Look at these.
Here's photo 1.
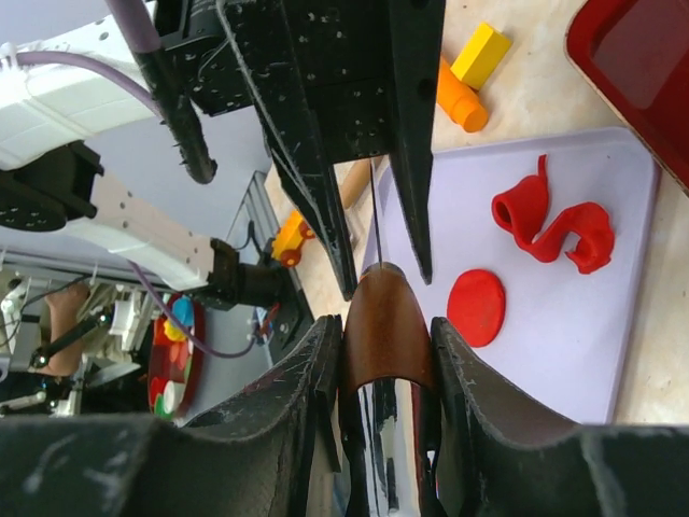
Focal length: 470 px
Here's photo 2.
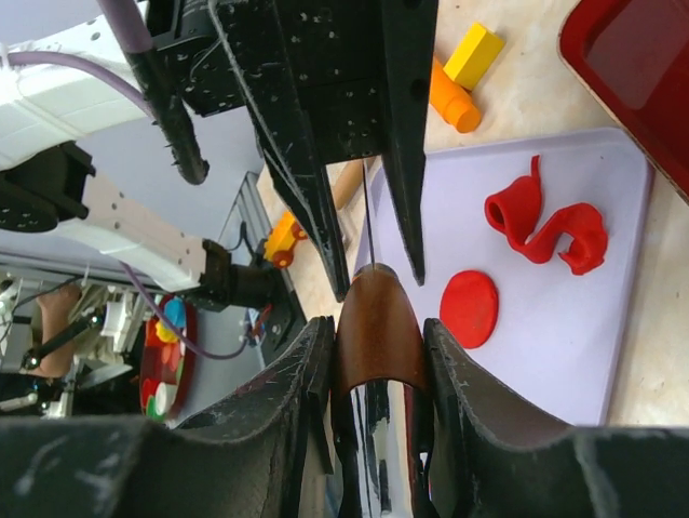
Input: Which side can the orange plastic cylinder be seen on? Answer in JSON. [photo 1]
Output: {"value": "right"}
